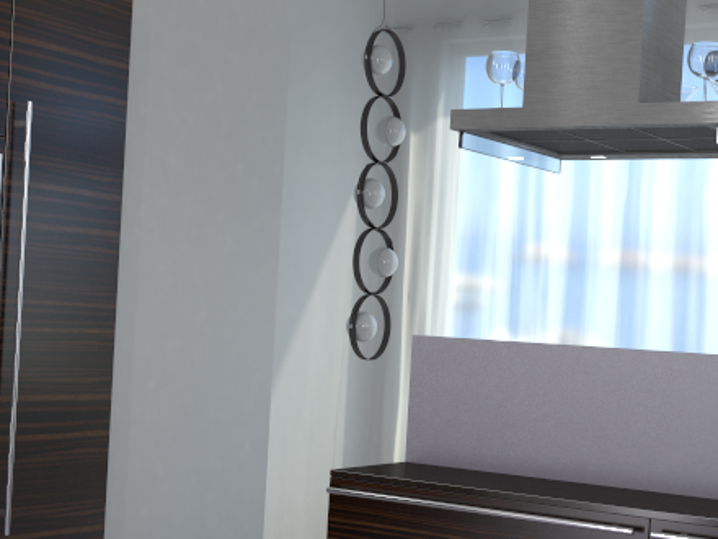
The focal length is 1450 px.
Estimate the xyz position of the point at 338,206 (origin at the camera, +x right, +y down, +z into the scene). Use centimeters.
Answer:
(-12, -36, 837)

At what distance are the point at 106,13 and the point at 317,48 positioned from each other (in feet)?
9.37

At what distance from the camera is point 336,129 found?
328 inches

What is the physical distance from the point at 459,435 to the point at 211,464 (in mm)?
1498

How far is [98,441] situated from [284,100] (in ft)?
6.07

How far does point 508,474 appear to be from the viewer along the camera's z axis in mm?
4839

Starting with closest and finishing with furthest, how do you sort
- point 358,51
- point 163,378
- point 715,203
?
point 163,378 → point 715,203 → point 358,51

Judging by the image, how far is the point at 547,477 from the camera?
4.77 metres

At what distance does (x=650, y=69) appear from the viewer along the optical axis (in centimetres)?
482

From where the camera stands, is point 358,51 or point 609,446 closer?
point 609,446

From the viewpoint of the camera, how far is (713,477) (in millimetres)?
4466

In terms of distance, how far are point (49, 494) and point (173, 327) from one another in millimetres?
943

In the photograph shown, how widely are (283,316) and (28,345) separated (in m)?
2.94

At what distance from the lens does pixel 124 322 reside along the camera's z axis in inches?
221

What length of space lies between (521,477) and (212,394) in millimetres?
1753

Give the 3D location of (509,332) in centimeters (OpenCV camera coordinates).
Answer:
(85, 35, 813)

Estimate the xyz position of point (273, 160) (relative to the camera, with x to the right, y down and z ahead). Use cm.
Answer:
(-38, -47, 639)

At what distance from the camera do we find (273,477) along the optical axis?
7.91m

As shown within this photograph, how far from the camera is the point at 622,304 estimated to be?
7.78 meters

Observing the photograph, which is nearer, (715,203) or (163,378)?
(163,378)

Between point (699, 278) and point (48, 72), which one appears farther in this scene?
point (699, 278)

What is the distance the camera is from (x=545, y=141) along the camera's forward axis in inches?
212

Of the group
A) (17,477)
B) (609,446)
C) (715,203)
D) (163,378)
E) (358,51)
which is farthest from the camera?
(358,51)
